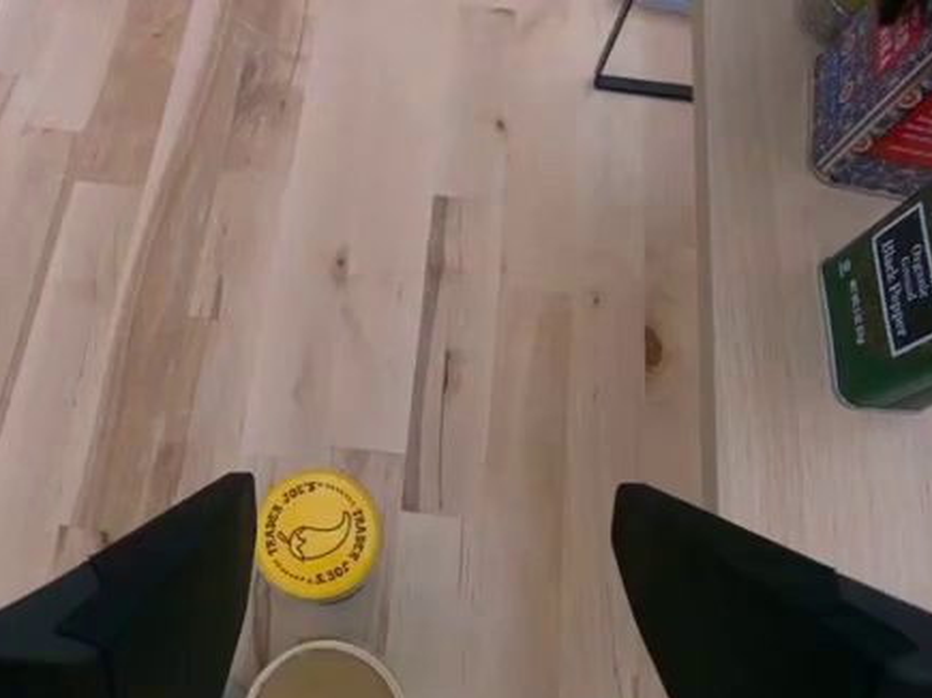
Judging by the wrist camera, the tool tip reaches alignment with the yellow-lidded jar by moving down.
Measured sideways from the fingers, the position of the yellow-lidded jar is 32 millimeters to the left.
Depth-wise, along the approach, the yellow-lidded jar lies in front of the fingers by 129 millimeters.
